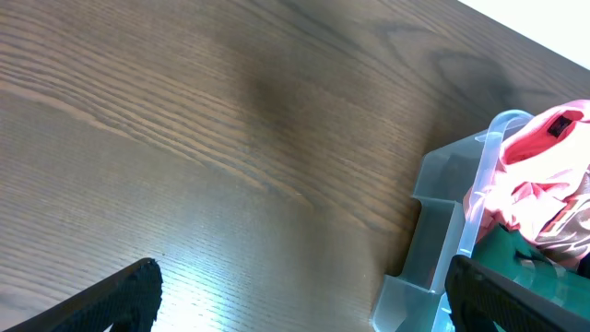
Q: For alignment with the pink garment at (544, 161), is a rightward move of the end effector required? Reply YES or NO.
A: YES
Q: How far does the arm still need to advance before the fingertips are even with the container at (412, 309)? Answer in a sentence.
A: The approach depth from the fingertips to the container at (412, 309) is about 13.8cm.
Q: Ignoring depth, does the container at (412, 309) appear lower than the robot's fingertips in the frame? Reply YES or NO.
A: YES.
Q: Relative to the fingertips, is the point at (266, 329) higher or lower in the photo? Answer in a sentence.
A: In the photo, the point at (266, 329) appears lower than the fingertips.
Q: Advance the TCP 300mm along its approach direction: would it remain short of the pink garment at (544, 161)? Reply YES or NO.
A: NO
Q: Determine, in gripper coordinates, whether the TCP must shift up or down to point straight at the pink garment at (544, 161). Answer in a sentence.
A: For pointing at the pink garment at (544, 161), the required vertical shift in the tool frame is down.
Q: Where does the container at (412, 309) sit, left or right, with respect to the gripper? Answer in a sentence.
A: Relative to my fingers, the container at (412, 309) is on my right.
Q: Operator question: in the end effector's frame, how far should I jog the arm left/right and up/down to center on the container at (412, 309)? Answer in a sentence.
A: To line the gripper up with the container at (412, 309) in its own frame, it should move 11.9cm right and 19.2cm down.
